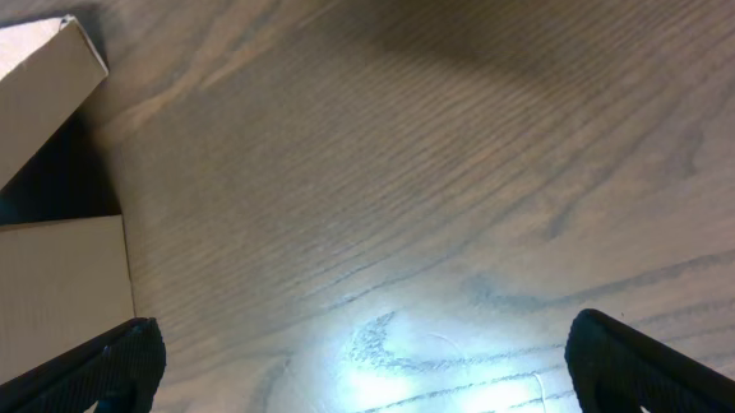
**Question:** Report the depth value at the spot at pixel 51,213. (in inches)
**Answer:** Approximately 11.6 inches.

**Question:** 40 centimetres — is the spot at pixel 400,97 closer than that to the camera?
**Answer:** Yes.

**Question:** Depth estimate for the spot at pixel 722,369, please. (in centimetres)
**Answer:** Approximately 22.2 centimetres.

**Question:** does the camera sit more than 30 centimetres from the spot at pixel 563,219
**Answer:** No.

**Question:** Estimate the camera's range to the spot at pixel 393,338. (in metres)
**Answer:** Approximately 0.255 metres.

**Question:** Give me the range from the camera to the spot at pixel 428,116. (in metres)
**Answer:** Approximately 0.239 metres.

